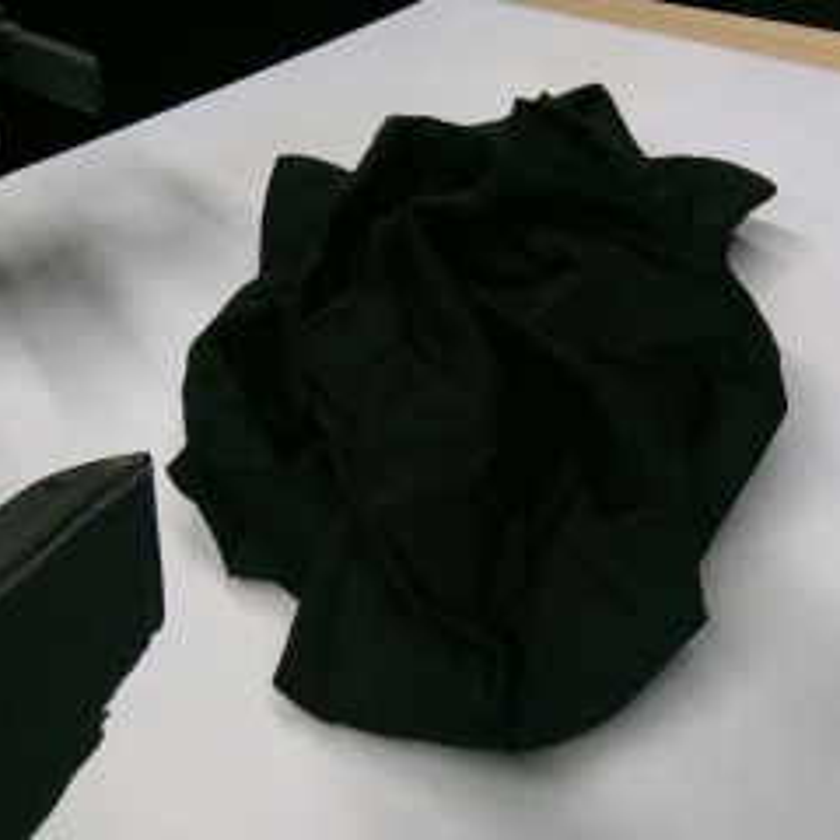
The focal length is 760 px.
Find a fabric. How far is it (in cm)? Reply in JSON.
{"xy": [484, 386], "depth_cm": 20.1}
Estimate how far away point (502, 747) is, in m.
0.175
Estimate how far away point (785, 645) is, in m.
0.186
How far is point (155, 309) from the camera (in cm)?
35.0
